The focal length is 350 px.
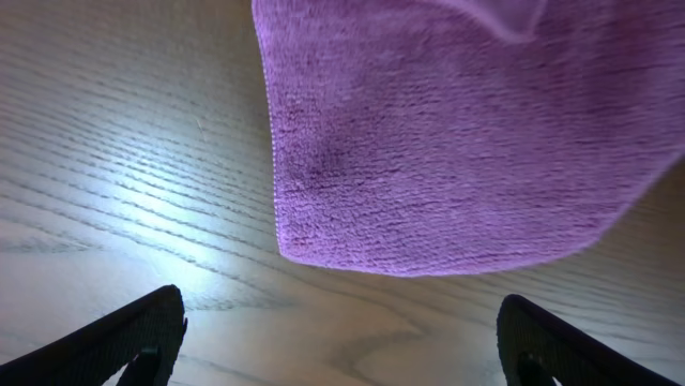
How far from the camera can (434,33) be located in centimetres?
15.7

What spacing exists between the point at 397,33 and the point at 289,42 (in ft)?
0.160

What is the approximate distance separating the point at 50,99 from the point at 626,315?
0.353 m

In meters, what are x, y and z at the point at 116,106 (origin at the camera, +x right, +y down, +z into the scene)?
(-0.105, -0.040, 0.162)

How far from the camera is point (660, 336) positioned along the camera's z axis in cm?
23.4

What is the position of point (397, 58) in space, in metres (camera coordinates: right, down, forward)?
(0.027, -0.061, 0.159)

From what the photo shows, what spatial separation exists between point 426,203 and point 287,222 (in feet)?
0.227

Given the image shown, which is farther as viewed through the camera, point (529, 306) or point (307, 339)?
point (307, 339)

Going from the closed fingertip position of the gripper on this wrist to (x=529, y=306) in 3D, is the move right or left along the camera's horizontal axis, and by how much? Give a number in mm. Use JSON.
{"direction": "right", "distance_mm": 47}

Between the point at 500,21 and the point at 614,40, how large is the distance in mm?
56

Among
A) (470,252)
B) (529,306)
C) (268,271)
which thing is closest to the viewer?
(529,306)

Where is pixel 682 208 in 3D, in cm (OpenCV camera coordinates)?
(20.2, 1.0, 20.3)

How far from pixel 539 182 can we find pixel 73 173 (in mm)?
232

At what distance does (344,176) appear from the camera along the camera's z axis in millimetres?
169

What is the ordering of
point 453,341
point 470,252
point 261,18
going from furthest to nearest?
point 453,341 → point 470,252 → point 261,18

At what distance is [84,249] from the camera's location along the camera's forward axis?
0.602 feet

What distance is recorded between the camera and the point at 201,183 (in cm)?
17.7

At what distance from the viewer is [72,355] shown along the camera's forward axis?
0.192 feet

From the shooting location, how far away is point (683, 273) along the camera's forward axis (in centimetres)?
21.8

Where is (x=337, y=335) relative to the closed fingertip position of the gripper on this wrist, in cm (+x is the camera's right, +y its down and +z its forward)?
(-0.1, 5.4, 11.9)

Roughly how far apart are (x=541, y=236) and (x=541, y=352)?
11.5cm

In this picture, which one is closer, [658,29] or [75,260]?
[658,29]

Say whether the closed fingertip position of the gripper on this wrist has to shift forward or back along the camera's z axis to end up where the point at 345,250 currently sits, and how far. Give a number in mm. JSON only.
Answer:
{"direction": "forward", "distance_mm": 78}

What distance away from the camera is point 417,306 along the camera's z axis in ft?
0.693

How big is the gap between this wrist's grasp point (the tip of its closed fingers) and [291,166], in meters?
0.089

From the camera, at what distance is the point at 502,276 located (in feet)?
0.685

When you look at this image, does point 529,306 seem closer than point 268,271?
Yes
